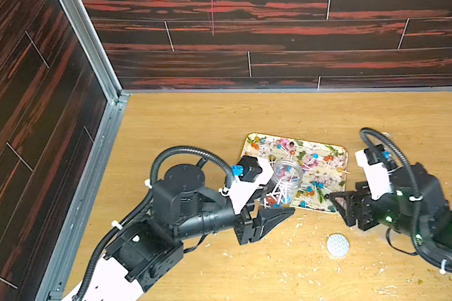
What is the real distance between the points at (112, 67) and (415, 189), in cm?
100.6
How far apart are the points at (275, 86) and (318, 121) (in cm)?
21.4
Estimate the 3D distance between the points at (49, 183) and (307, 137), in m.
0.684
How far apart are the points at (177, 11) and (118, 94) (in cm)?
39.6
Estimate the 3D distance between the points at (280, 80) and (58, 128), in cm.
64.9
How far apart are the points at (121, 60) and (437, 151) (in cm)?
98.7
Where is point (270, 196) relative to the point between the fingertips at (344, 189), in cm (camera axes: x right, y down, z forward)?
-14.9, -0.9, -12.0
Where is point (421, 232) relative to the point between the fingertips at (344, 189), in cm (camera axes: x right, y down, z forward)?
7.9, 3.2, -19.7
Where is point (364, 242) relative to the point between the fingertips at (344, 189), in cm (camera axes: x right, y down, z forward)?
7.6, 15.3, 14.8
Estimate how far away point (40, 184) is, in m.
0.892
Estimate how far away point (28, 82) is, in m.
0.846
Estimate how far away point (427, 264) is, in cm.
54.9
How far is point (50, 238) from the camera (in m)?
0.924
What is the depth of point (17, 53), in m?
0.800
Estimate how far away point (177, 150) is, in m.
0.469
